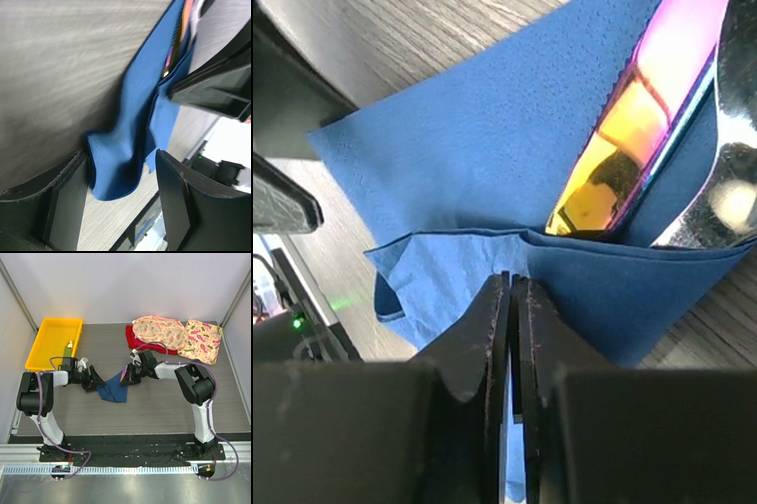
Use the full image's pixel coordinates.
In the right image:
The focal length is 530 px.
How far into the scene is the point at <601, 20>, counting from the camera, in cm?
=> 10.5 centimetres
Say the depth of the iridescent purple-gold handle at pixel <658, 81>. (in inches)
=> 3.7 inches
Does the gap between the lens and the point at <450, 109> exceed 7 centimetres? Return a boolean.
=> true
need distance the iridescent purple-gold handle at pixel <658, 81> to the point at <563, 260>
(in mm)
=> 50 millimetres
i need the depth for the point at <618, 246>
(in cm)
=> 11.5 centimetres
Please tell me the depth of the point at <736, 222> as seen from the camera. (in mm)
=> 89 millimetres
